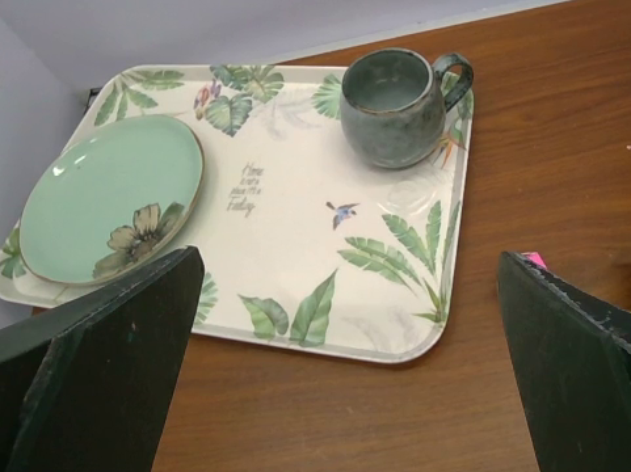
1. Give the along-axis distance from the fingertip plane to the floral tray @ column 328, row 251. Use metres.
0.177 m
2. Identify whether the grey mug is left or right of the gripper in the image.
right
3. Determine if the end effector, advanced 0.46 m along its pointing direction, would still be short of the grey mug. Reply YES or NO.
NO
4. Test item: indicate whether the floral tray is located left or right of the gripper.
left
